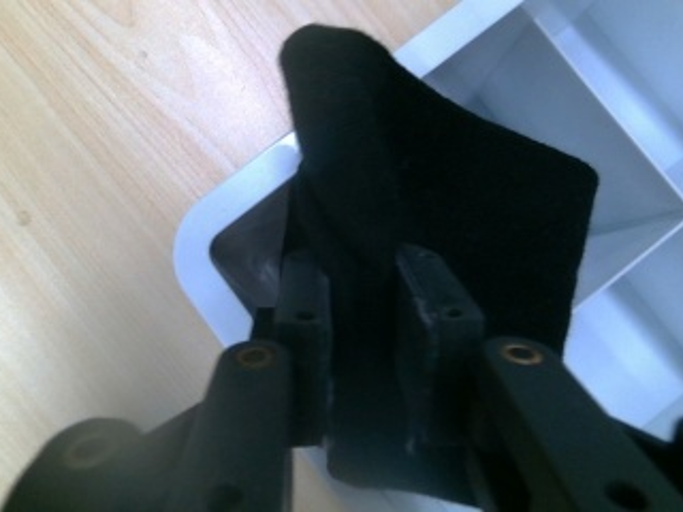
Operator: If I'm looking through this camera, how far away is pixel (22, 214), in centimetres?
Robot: 18.5
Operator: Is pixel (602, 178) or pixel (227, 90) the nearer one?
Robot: pixel (602, 178)
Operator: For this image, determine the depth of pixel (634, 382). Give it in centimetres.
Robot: 18.9
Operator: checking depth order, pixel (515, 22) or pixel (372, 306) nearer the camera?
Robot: pixel (372, 306)
